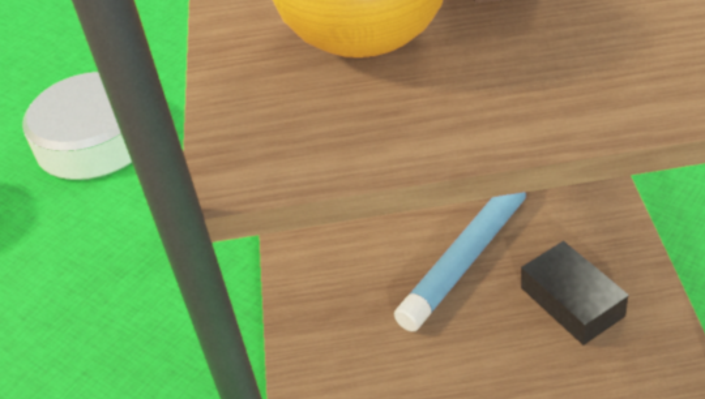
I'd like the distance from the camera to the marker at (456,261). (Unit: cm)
54.8cm
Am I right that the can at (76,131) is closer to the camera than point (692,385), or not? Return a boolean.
false
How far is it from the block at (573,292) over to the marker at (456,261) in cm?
7.0cm
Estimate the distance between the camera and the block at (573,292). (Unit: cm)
51.7cm
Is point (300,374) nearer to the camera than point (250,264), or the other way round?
point (300,374)
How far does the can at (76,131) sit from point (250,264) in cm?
16.2cm
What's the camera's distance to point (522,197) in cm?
58.6cm
